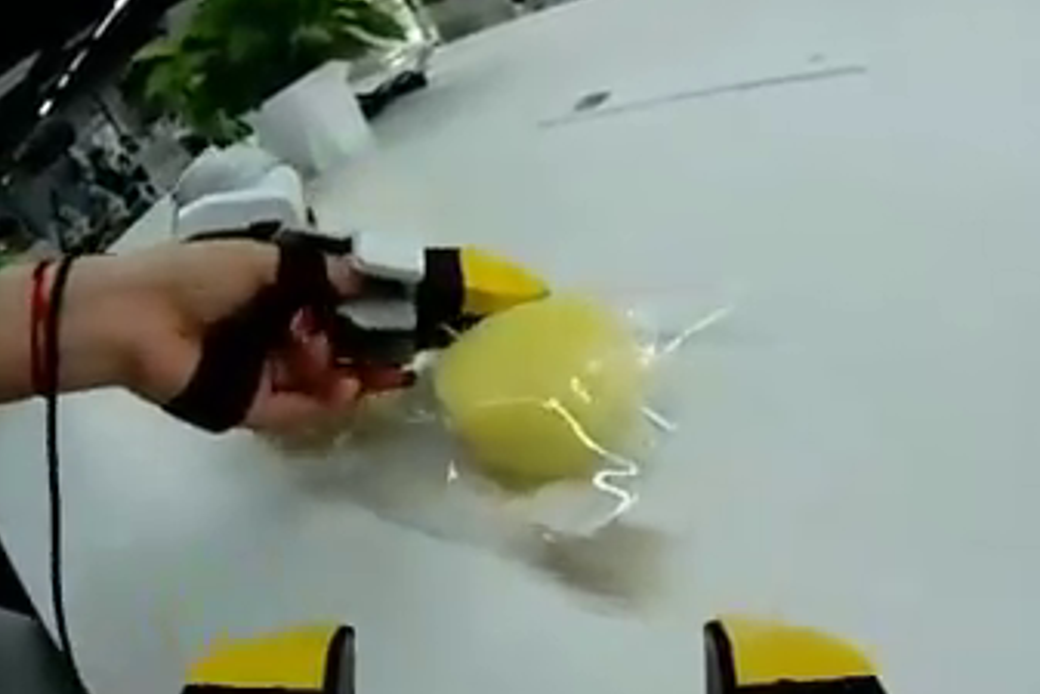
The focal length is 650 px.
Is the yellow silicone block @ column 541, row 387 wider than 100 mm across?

No

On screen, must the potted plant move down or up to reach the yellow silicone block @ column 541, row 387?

Down

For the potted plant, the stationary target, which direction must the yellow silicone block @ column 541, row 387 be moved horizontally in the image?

Left

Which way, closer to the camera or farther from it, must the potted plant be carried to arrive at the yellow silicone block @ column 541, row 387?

Closer

